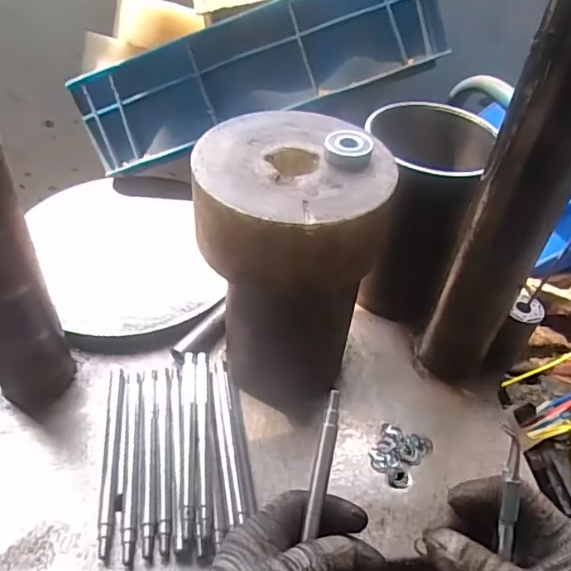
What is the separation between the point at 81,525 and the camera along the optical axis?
0.409m

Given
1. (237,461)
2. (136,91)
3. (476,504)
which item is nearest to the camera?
(476,504)

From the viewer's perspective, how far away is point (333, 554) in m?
0.309

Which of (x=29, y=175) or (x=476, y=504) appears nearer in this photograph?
(x=476, y=504)

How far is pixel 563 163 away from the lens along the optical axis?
364 millimetres

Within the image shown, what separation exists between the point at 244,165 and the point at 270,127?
0.192 feet

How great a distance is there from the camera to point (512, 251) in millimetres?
422

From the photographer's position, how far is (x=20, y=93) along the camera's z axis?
88.1cm

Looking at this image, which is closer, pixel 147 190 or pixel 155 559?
pixel 155 559

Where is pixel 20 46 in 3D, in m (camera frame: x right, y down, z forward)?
(-0.409, -0.368, 0.836)

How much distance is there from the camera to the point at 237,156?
39.0 cm

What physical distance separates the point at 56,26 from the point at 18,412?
0.630 meters

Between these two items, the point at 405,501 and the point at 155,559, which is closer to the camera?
the point at 155,559

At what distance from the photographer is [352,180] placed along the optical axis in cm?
37.9

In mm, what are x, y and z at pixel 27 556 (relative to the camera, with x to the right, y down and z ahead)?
(-188, 197, 395)

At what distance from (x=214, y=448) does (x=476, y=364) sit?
26.4 cm

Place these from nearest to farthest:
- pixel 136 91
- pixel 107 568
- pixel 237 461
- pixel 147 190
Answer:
1. pixel 107 568
2. pixel 237 461
3. pixel 136 91
4. pixel 147 190

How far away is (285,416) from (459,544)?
0.200 metres

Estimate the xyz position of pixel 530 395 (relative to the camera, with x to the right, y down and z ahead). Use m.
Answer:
(0.288, 0.130, 0.636)

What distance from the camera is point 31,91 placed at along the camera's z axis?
88.3 cm

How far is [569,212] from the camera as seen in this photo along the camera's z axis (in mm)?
696

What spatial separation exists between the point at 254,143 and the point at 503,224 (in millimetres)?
197

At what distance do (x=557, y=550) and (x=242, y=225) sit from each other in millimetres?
268
